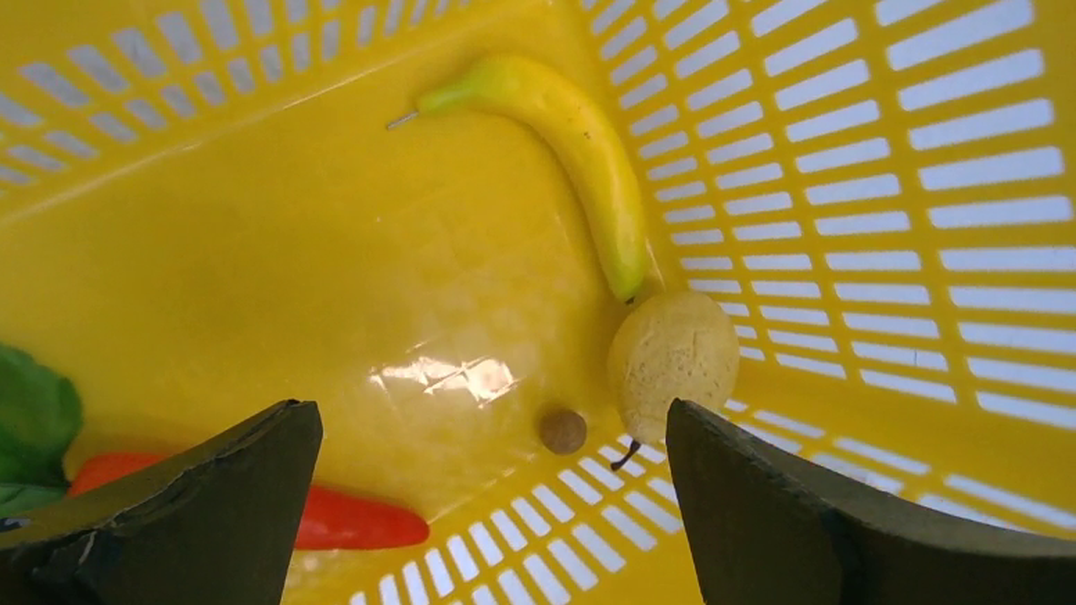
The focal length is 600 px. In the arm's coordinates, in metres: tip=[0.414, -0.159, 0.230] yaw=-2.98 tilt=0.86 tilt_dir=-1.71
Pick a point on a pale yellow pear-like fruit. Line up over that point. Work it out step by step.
Pale yellow pear-like fruit: pixel (671, 358)
Going straight down, the gripper lands at: (381, 350)
Error right in the image ~ 0.138 m
Error up in the image ~ -0.002 m
Image right, in the arm's axes = (cos(yaw), sin(yaw)) = (cos(-2.98), sin(-2.98)) = (-0.987, -0.161)
Image up, in the arm's axes = (-sin(yaw), cos(yaw)) = (0.161, -0.987)
Move = error right * image right + error up * image up = 0.138 * (-0.987, -0.161) + (-0.002) * (0.161, -0.987) = (-0.137, -0.020) m
Target = tip + move = (0.414, -0.159) + (-0.137, -0.020) = (0.277, -0.179) m
Length of the move = sqrt((-0.137)**2 + (-0.020)**2) = 0.138 m
Already lined up (within 0.02 m)? 0.138 >= 0.02, so no
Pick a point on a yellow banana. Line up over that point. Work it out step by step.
Yellow banana: pixel (580, 154)
Going straight down, the gripper lands at: (381, 350)
Error right in the image ~ 0.102 m
Error up in the image ~ 0.106 m
Image right, in the arm's axes = (cos(yaw), sin(yaw)) = (cos(-2.98), sin(-2.98)) = (-0.987, -0.161)
Image up, in the arm's axes = (-sin(yaw), cos(yaw)) = (0.161, -0.987)
Move = error right * image right + error up * image up = 0.102 * (-0.987, -0.161) + 0.106 * (0.161, -0.987) = (-0.084, -0.121) m
Target = tip + move = (0.414, -0.159) + (-0.084, -0.121) = (0.330, -0.280) m
Length of the move = sqrt((-0.084)**2 + (-0.121)**2) = 0.147 m
Already lined up (within 0.02 m)? 0.147 >= 0.02, so no
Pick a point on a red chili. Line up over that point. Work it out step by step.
Red chili: pixel (350, 521)
Going straight down, the gripper lands at: (381, 350)
Error right in the image ~ -0.019 m
Error up in the image ~ -0.088 m
Image right, in the arm's axes = (cos(yaw), sin(yaw)) = (cos(-2.98), sin(-2.98)) = (-0.987, -0.161)
Image up, in the arm's axes = (-sin(yaw), cos(yaw)) = (0.161, -0.987)
Move = error right * image right + error up * image up = -0.019 * (-0.987, -0.161) + (-0.088) * (0.161, -0.987) = (0.005, 0.090) m
Target = tip + move = (0.414, -0.159) + (0.005, 0.090) = (0.419, -0.069) m
Length of the move = sqrt(0.005**2 + 0.090**2) = 0.090 m
Already lined up (within 0.02 m)? 0.090 >= 0.02, so no
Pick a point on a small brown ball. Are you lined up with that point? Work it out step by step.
Small brown ball: pixel (565, 432)
Going straight down, the gripper lands at: (381, 350)
Error right in the image ~ 0.102 m
Error up in the image ~ -0.048 m
Image right, in the arm's axes = (cos(yaw), sin(yaw)) = (cos(-2.98), sin(-2.98)) = (-0.987, -0.161)
Image up, in the arm's axes = (-sin(yaw), cos(yaw)) = (0.161, -0.987)
Move = error right * image right + error up * image up = 0.102 * (-0.987, -0.161) + (-0.048) * (0.161, -0.987) = (-0.108, 0.031) m
Target = tip + move = (0.414, -0.159) + (-0.108, 0.031) = (0.306, -0.128) m
Length of the move = sqrt((-0.108)**2 + 0.031**2) = 0.112 m
Lined up (within 0.02 m)? 0.112 >= 0.02, so no
